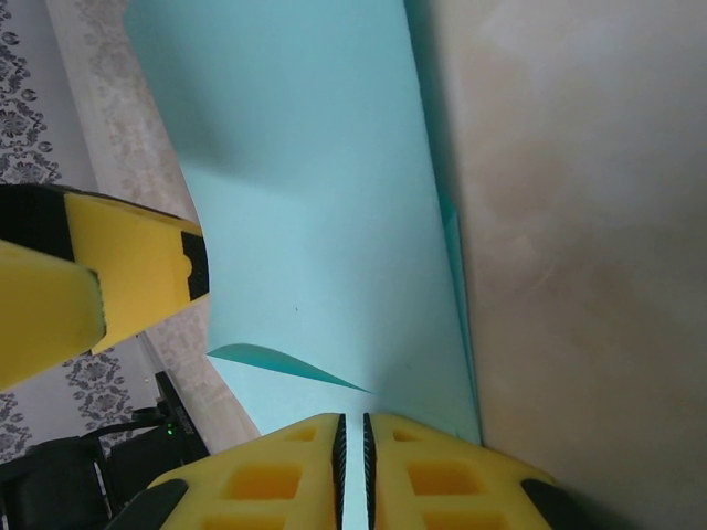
If you measured from the camera, would point [252, 221] or point [365, 262] be closer?
Point [365, 262].

Determine whether point [367, 175] or point [34, 480] is closer to the camera.
Point [367, 175].

Depth to point [267, 263], please. A rough figure will do.
4 inches.

In this picture, how far from the camera is point [440, 252]? A rough figure will do.
3 inches.

Distance from camera to point [375, 16]: does it exceed 3.8 inches?
No.

